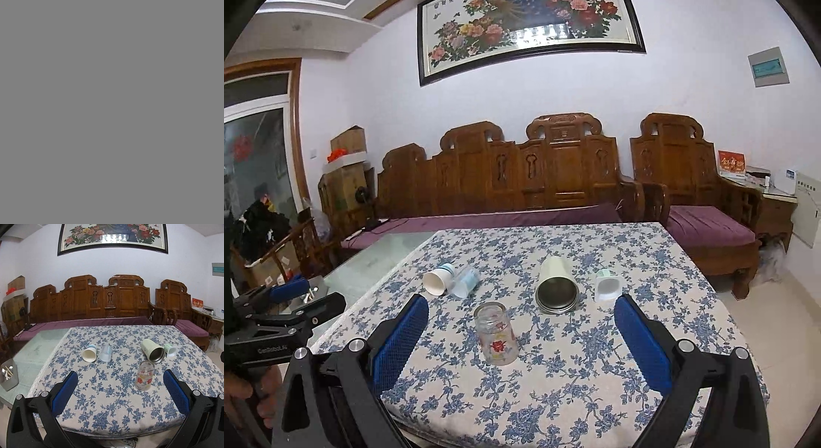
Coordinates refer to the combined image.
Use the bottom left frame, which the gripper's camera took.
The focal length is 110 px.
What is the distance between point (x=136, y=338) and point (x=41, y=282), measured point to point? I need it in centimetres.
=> 190.6 cm
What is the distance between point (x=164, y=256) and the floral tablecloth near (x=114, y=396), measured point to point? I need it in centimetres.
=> 196.3 cm
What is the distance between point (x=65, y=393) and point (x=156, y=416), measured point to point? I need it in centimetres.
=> 31.5 cm
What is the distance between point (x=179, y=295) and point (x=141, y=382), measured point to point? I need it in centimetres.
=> 172.4 cm
